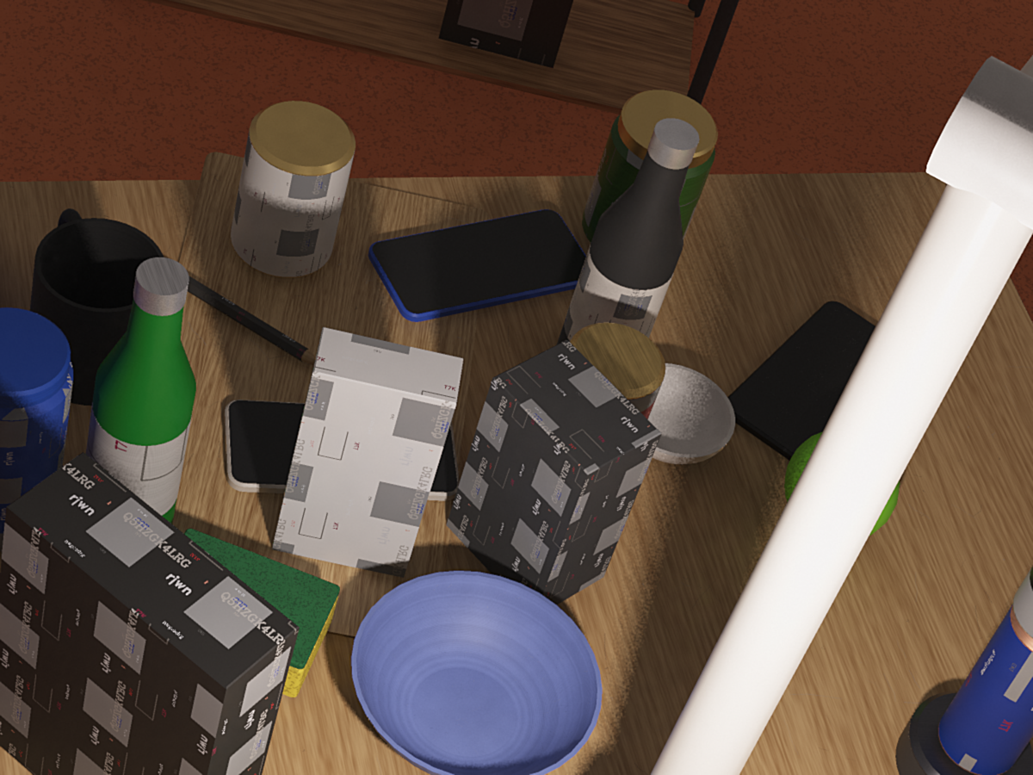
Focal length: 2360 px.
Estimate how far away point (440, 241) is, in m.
1.739
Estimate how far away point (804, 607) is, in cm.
115.9
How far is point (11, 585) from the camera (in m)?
1.280
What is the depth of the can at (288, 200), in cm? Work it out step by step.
Physical size ≈ 12.6 cm
Edge pixels: (272, 274), (310, 102)
Size in the image = √((310 - 272)² + (274 - 102)²) = 176 px
Distance from the camera = focal length · physical size / size in the image = 2360 · 12.6 / 176 = 169.0 cm
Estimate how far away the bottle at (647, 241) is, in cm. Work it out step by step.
Physical size ≈ 5.8 cm
Edge pixels: (598, 225), (680, 253)
Size in the image = √((680 - 598)² + (253 - 225)²) = 87 px
Distance from the camera = focal length · physical size / size in the image = 2360 · 5.8 / 87 = 157.3 cm
